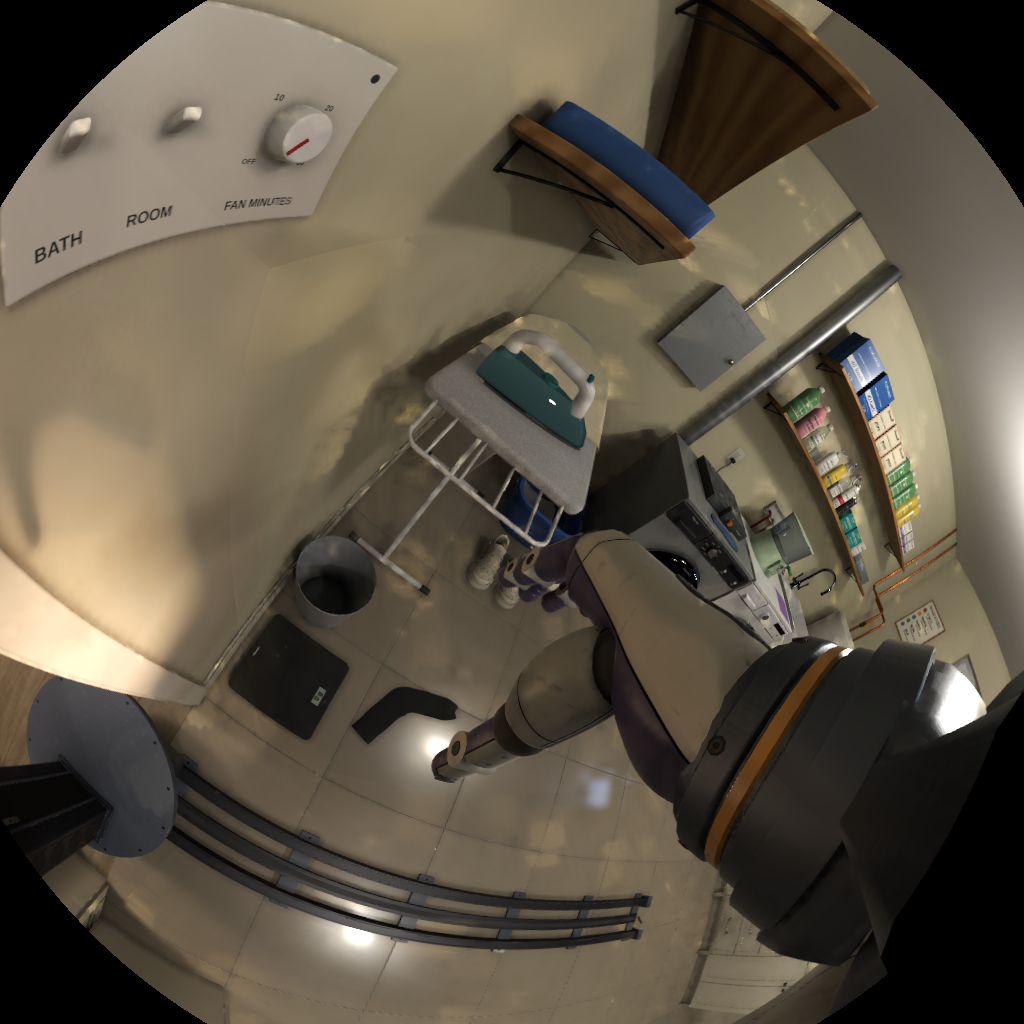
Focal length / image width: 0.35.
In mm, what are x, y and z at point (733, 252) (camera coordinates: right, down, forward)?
(994, -1165, 1096)

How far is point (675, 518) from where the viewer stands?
4.353ft

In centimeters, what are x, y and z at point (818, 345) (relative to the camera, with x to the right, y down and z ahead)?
(145.3, -78.9, 113.1)

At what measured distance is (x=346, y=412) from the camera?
0.587m

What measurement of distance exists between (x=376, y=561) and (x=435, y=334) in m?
0.893

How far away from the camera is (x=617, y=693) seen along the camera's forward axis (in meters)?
0.077

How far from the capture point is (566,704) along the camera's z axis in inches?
3.51

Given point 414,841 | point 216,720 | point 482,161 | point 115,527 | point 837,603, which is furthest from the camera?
point 837,603

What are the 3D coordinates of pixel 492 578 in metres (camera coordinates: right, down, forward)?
(-0.085, 0.289, 1.540)

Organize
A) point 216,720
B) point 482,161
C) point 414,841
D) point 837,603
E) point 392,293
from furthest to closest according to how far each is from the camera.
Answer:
point 837,603
point 414,841
point 216,720
point 392,293
point 482,161

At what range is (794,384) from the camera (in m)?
1.355

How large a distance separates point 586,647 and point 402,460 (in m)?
1.645

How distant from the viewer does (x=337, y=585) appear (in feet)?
3.752

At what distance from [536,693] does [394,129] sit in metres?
0.348

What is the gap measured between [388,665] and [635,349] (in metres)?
1.735

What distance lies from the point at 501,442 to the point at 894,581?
11.316 ft

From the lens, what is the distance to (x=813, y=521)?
175.5 centimetres

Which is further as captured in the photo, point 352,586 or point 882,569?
point 882,569

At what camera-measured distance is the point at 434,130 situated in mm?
171

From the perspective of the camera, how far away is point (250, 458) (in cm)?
36.1

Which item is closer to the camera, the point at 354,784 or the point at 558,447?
the point at 558,447

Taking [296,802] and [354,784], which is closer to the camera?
[296,802]

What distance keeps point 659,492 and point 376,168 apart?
1.490m
